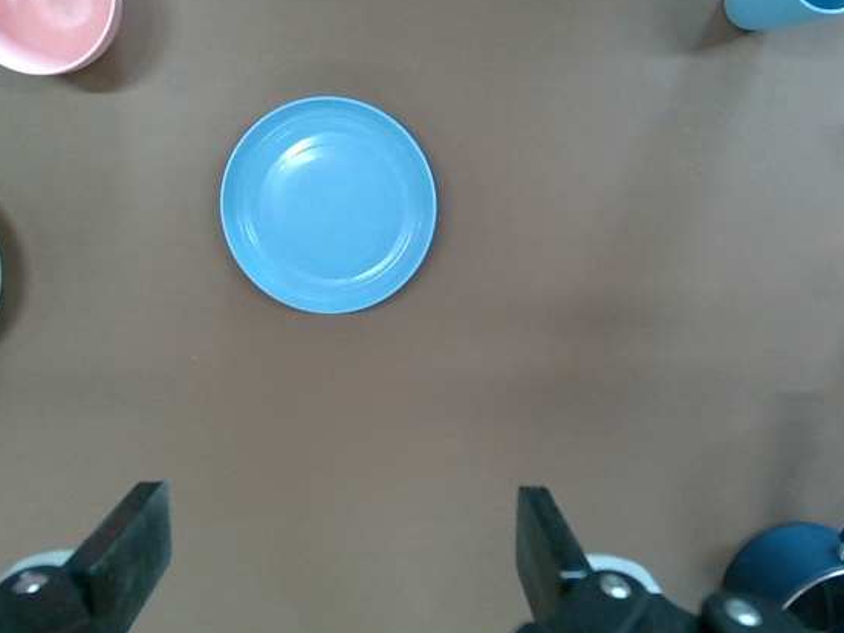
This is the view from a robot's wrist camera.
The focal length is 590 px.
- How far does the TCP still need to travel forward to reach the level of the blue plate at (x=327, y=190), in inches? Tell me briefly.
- 16.3 inches from the fingertips.
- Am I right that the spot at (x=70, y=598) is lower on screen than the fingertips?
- Yes.
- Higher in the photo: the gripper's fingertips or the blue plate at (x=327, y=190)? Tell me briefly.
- The blue plate at (x=327, y=190) is higher in the photo.
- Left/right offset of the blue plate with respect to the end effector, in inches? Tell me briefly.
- It's 1.6 inches left.
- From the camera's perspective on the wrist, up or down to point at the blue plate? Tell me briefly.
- I'd say up.
